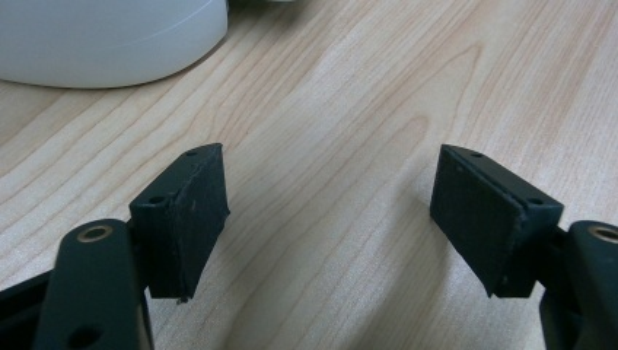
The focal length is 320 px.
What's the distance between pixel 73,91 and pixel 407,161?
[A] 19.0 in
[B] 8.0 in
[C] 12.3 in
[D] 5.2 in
D
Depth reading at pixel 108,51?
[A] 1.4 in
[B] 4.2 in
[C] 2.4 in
B
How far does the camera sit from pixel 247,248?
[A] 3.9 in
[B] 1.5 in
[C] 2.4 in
A
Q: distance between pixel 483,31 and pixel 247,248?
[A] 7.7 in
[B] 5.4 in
B
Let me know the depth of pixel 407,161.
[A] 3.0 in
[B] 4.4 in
B
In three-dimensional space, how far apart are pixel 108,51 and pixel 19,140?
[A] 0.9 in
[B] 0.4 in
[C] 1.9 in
C
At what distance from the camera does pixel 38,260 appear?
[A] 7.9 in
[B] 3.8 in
B
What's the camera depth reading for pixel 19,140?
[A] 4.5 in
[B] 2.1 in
A
